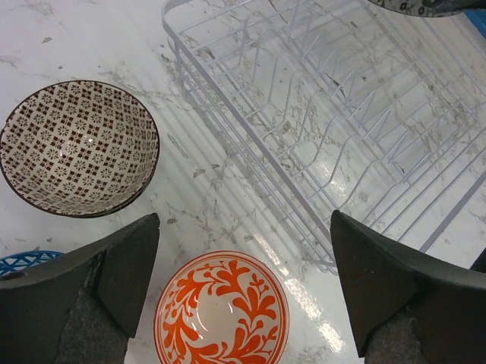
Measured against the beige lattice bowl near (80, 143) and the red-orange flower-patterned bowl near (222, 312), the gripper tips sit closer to the red-orange flower-patterned bowl.
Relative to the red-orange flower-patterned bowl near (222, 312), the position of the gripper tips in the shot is higher.
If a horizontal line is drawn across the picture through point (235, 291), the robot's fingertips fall above it.
